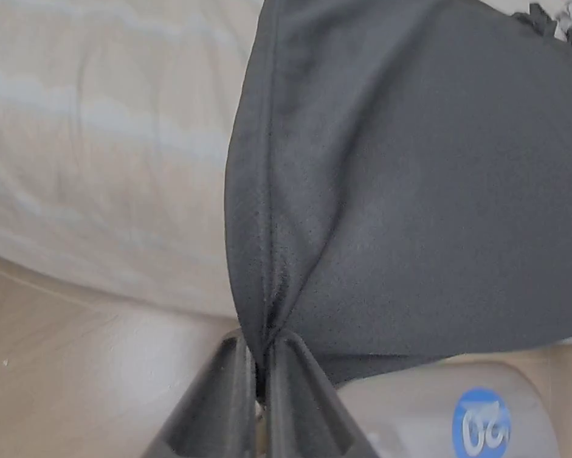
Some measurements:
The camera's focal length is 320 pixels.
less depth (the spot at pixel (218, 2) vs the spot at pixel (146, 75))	spot at pixel (146, 75)
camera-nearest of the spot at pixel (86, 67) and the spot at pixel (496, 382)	spot at pixel (86, 67)
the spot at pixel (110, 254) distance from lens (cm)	20.2
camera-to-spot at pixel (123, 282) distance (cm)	24.6
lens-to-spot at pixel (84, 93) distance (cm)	13.4
